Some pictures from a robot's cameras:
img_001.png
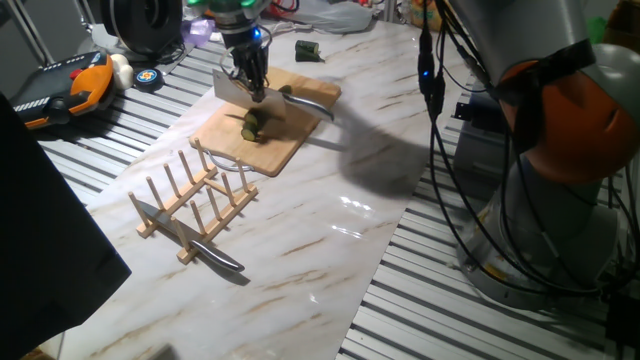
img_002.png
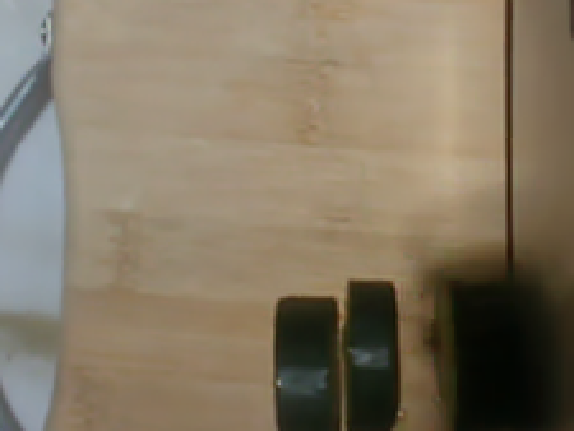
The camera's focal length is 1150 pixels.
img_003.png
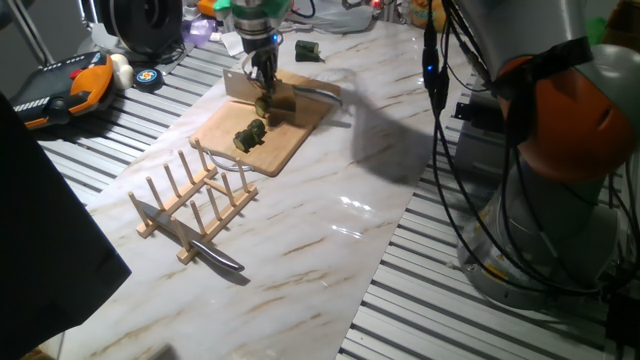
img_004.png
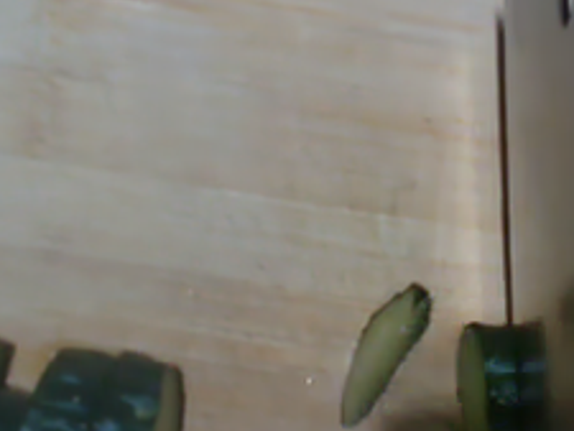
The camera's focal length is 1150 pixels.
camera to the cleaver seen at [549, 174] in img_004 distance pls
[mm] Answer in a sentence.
From where the picture was taken, the cleaver seen at [549, 174] in img_004 is about 176 mm away.

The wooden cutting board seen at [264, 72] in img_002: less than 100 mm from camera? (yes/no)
No

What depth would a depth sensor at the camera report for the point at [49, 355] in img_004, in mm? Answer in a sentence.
Looking through the camera, the point at [49, 355] in img_004 is about 268 mm away.

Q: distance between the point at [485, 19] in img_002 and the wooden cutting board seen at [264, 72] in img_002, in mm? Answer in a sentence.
The real-world distance between the point at [485, 19] in img_002 and the wooden cutting board seen at [264, 72] in img_002 is approximately 54 mm.

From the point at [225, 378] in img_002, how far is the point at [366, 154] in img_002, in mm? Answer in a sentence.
A straight line from the point at [225, 378] in img_002 to the point at [366, 154] in img_002 would be 66 mm long.

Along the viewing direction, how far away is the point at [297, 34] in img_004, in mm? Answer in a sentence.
The range from the camera to the point at [297, 34] in img_004 is 267 mm.

